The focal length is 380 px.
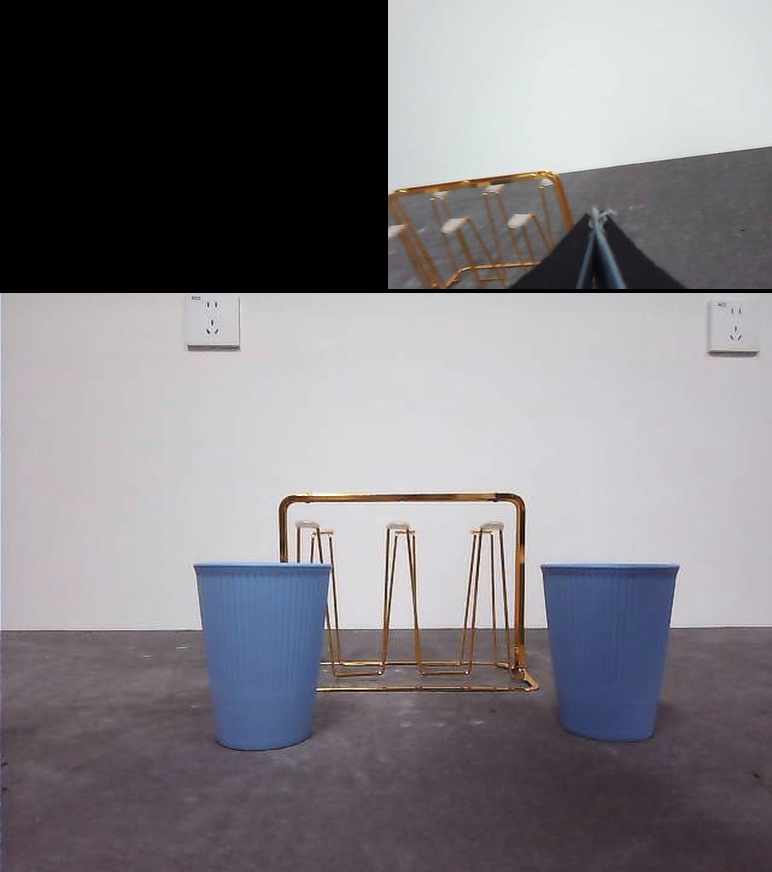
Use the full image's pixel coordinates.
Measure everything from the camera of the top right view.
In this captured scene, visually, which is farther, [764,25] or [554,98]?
[554,98]

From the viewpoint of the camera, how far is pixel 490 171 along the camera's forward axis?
922 millimetres

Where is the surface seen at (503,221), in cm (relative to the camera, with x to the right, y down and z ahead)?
(-14.3, 14.4, 72.2)

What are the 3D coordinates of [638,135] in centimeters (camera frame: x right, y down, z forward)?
(12.7, -2.0, 81.4)

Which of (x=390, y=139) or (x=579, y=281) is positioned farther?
(x=390, y=139)

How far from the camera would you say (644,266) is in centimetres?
9.1

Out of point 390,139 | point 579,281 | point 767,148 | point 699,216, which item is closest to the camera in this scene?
point 579,281

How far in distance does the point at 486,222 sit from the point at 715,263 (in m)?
0.436

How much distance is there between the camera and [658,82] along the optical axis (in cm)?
76.5

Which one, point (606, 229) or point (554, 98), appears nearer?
point (606, 229)

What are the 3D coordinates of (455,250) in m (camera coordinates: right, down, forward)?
(-0.213, 0.181, 0.665)

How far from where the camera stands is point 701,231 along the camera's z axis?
21.54 inches

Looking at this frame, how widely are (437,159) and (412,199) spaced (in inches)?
4.37

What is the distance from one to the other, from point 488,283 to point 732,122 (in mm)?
546

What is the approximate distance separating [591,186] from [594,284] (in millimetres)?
654

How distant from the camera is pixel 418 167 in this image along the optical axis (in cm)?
95.6

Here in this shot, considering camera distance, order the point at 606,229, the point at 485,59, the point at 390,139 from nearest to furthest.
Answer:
the point at 606,229 → the point at 485,59 → the point at 390,139

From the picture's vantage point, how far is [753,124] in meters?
0.756

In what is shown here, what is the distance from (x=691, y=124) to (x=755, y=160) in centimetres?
14.4

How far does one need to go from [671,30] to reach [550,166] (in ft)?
1.302

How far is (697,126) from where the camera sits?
0.782m

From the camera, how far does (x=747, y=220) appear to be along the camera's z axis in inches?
21.45

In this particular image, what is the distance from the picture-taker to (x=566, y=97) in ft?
2.673
